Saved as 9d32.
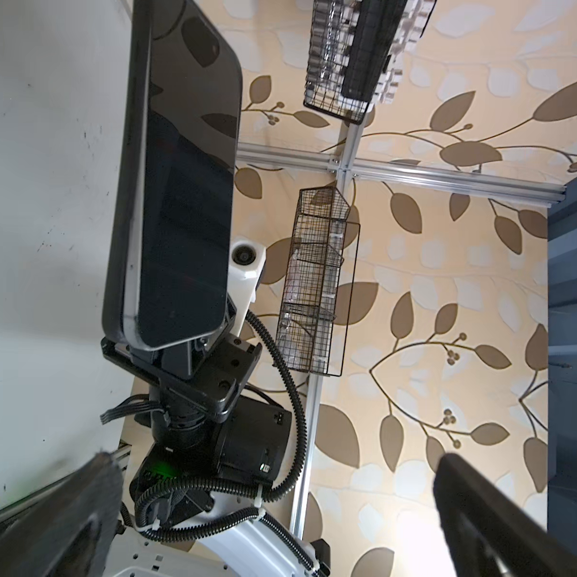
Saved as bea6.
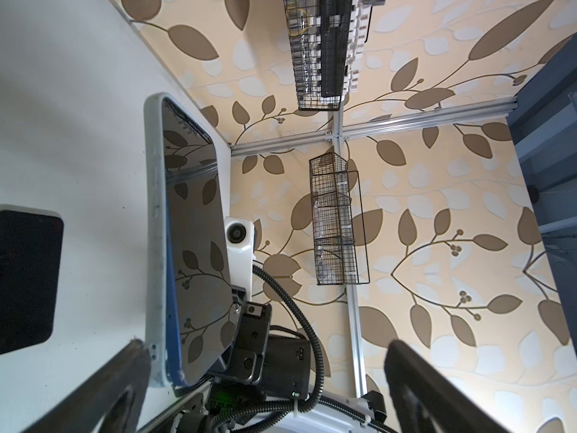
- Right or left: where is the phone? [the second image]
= left
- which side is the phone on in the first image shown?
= left
